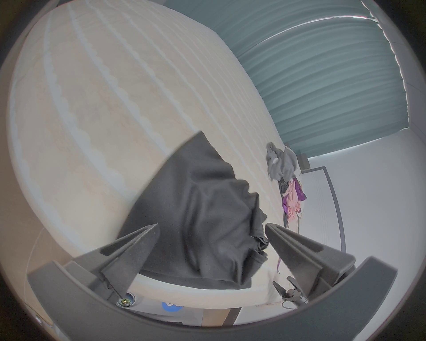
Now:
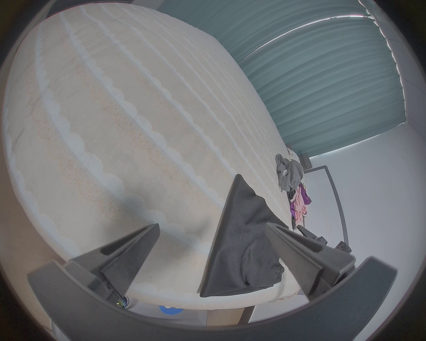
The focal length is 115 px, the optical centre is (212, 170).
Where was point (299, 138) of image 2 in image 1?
[298, 137]
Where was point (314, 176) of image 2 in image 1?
[312, 176]
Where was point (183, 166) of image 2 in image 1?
[127, 104]
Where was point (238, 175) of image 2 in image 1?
[200, 131]
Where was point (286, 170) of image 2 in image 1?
[277, 158]
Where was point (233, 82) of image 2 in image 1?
[223, 66]
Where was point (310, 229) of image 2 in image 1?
[304, 231]
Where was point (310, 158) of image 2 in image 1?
[309, 159]
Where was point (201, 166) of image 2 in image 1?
[149, 110]
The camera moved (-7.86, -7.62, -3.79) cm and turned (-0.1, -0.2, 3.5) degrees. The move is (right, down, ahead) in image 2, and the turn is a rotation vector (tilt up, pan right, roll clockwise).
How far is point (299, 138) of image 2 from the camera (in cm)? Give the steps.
In image 1: (298, 137)
Lens distortion: too large to triangulate
Depth ≈ 141.1 cm
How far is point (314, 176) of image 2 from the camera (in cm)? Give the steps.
In image 1: (312, 176)
Lens distortion: too large to triangulate
Depth ≈ 120.5 cm
